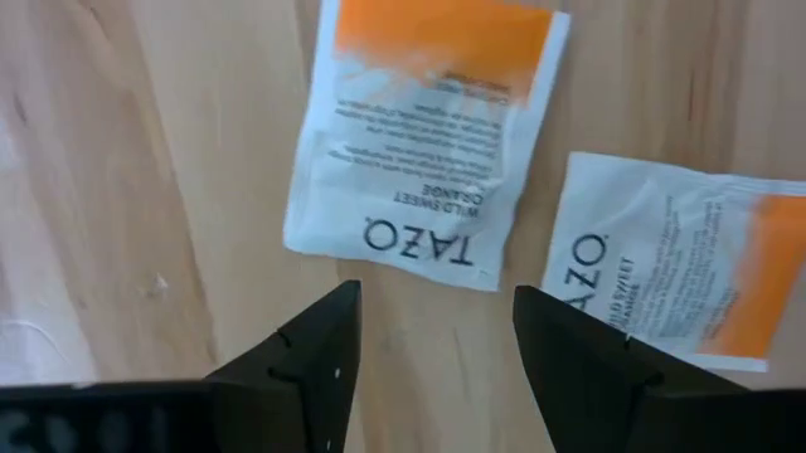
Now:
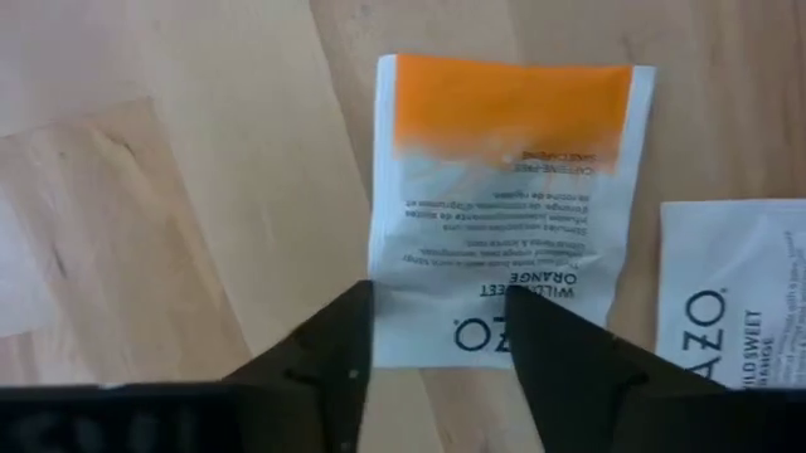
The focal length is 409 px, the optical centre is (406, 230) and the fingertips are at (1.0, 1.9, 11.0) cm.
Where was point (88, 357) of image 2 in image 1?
[42, 206]
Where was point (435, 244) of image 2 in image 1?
[357, 143]
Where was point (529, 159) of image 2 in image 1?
[451, 79]
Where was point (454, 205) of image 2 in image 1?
[378, 109]
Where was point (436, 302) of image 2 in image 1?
[351, 199]
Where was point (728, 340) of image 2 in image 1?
[603, 281]
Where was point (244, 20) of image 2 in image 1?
out of view
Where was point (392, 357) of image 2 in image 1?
[305, 244]
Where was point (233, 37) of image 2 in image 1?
out of view
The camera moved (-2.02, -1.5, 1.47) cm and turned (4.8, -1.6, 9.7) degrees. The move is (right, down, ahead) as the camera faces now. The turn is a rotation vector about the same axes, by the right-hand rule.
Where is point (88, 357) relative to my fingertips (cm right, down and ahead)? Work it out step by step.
Match in image 1: (42, 206)
Lens distortion: small
Without the rotation = (42, 206) rotated by (-4.8, 1.6, -9.7) degrees = (64, 300)
Shift in y = 300 - 357 = -57 px
Pixels from centre = 300 - 230 = 70 px
Depth = (focal length * move down - pixels from centre * move ahead) / shift = (409 * (-1.5) - 70 * 1.47) / (-57) = (-613.5 - 102.9) / (-57) = -716.4 / (-57) = 12.6 cm
Right of the camera = (x - centre x) * depth / focal length = (88 - 406) * 12.6 / 409 = -9.8 cm
Down from the camera = (y - centre y) * depth / focal length = (357 - 230) * 12.6 / 409 = 3.9 cm
From the fingertips = (right, down, depth) - fingertips = (-9.8, 3.9, 12.6) - (1.0, 1.9, 11.0) = (-10.8, 2.0, 1.6) cm
If I closed now, would that point be between the fingertips? no
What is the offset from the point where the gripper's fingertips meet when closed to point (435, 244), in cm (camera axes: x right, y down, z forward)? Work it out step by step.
Match in image 1: (357, 143)
Lens distortion: small
Without the rotation = (357, 143) rotated by (-4.8, 1.6, -9.7) degrees = (358, 187)
Shift in x = 358 - 435 = -77 px
Pixels from centre = 358 - 406 = -48 px
Depth = (focal length * move right - pixels from centre * move ahead) / shift = (409 * (-2.02) - (-48) * 1.47) / (-77) = (-826.18 - (-70.56)) / (-77) = -755.62 / (-77) = 9.8 cm
Right of the camera = (x - centre x) * depth / focal length = (435 - 406) * 9.8 / 409 = 0.7 cm
Down from the camera = (y - centre y) * depth / focal length = (244 - 230) * 9.8 / 409 = 0.3 cm
From the fingertips = (right, down, depth) - fingertips = (0.7, 0.3, 9.8) - (1.0, 1.9, 11.0) = (-0.3, -1.6, -1.2) cm
If I closed now, would that point be between the fingertips? no
